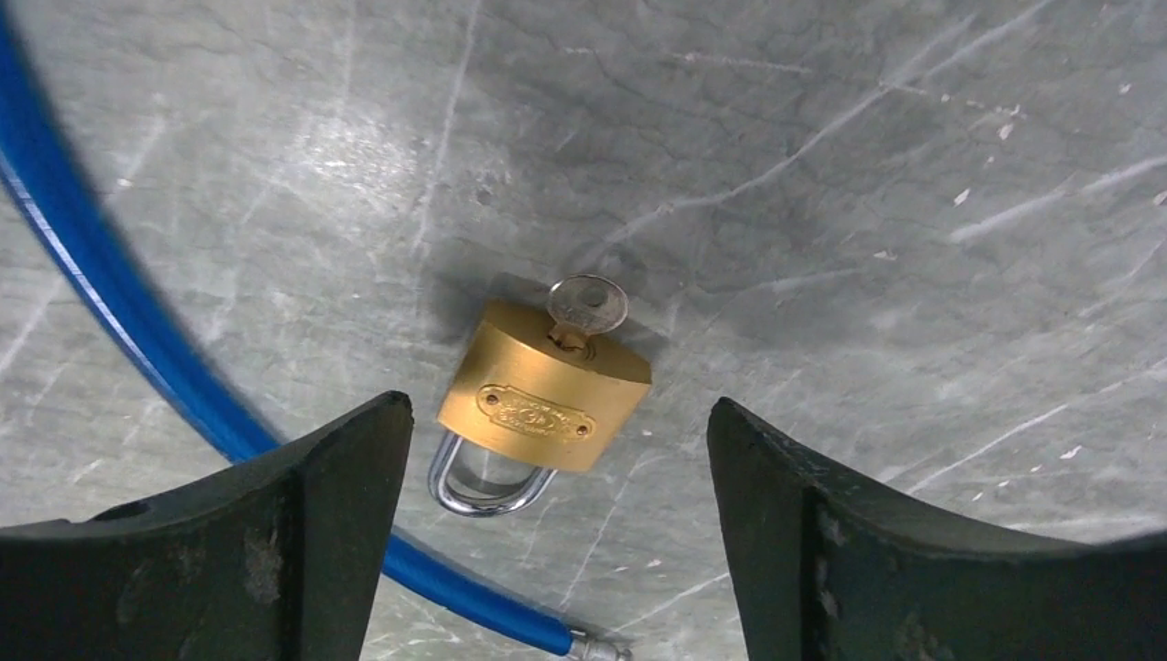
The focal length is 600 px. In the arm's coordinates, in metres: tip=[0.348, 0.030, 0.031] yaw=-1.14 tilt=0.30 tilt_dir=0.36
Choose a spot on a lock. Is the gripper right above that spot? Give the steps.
Lock: at (548, 389)
Going straight down, the gripper lands at: (558, 390)
Offset right in the image ≈ -0.003 m
Offset up in the image ≈ 0.000 m
Image right, in the arm's axes = (cos(yaw), sin(yaw)) = (cos(-1.14), sin(-1.14)) = (0.418, -0.909)
Image up, in the arm's axes = (-sin(yaw), cos(yaw)) = (0.909, 0.418)
Move = offset right · image right + offset up · image up = -0.003 · (0.418, -0.909) + 0.000 · (0.909, 0.418) = (-0.001, 0.003) m
Target = tip + move = (0.348, 0.030) + (-0.001, 0.003) = (0.347, 0.033) m
Length of the move = √((-0.001)² + 0.003²) = 0.003 m
Lined up (within 0.02 m)? 0.003 < 0.02, so yes
